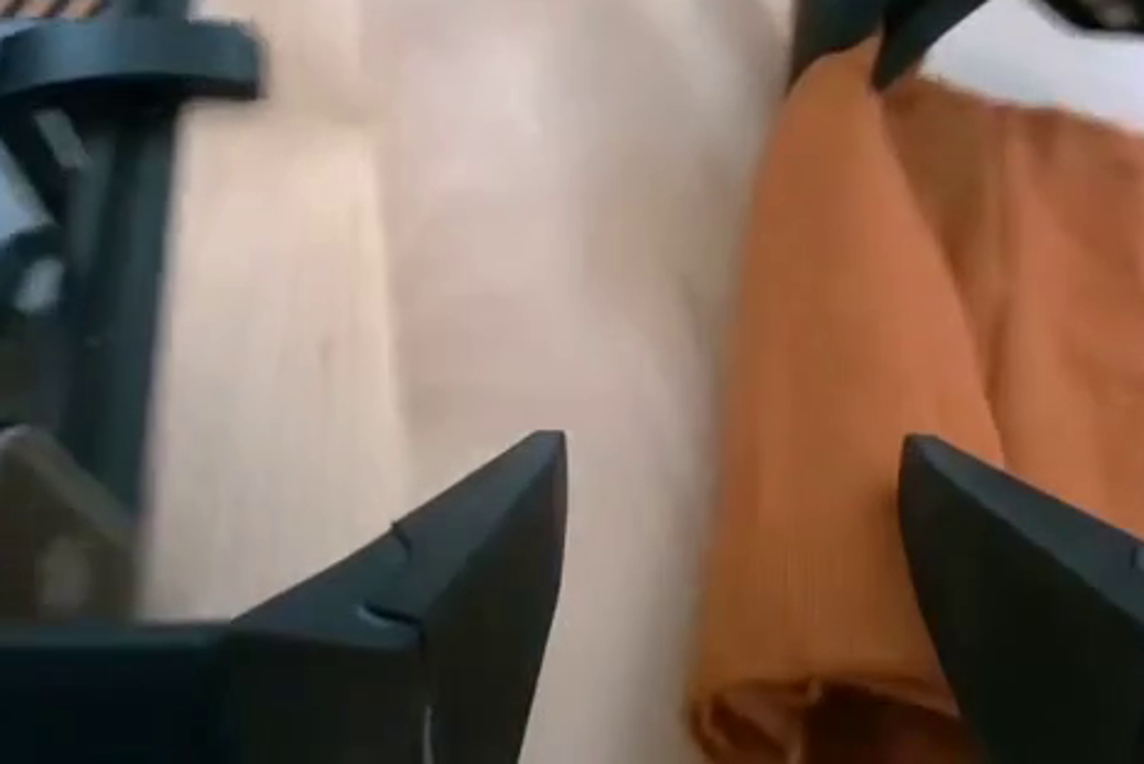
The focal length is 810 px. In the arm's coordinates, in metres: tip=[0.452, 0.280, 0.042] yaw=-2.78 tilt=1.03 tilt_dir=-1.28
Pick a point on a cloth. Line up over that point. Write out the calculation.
Cloth: pixel (1024, 293)
Spot straight below the gripper: (689, 594)
Error right in the image ≈ 0.089 m
Error up in the image ≈ 0.083 m
Image right, in the arm's axes = (cos(yaw), sin(yaw)) = (cos(-2.78), sin(-2.78)) = (-0.935, -0.354)
Image up, in the arm's axes = (-sin(yaw), cos(yaw)) = (0.354, -0.935)
Move = error right × image right + error up × image up = 0.089 × (-0.935, -0.354) + 0.083 × (0.354, -0.935) = (-0.054, -0.109) m
New position = tip + move = (0.452, 0.280) + (-0.054, -0.109) = (0.398, 0.171) m
Length of the move = √((-0.054)² + (-0.109)²) = 0.122 m
Lined up to begin with (within 0.02 m)? 0.122 ≥ 0.02, so no
